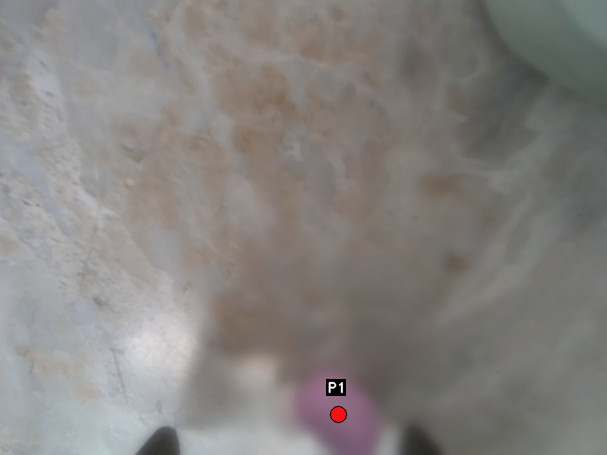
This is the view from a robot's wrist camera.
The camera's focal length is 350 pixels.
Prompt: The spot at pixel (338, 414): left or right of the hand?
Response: right

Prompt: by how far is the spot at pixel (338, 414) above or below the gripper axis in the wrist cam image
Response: up by 1.7 centimeters

